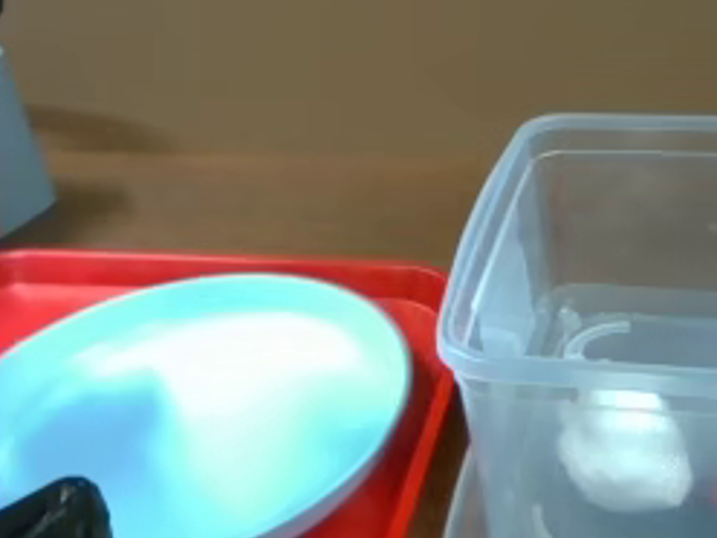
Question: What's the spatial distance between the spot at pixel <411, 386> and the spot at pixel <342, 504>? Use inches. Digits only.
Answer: 2.8

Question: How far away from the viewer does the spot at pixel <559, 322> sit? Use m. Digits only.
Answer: 0.434

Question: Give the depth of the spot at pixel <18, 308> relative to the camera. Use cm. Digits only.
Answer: 52.7

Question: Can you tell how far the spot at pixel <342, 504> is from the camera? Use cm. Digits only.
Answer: 36.4

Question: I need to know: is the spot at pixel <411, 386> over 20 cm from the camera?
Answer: Yes.

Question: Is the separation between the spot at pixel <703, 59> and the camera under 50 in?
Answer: Yes.

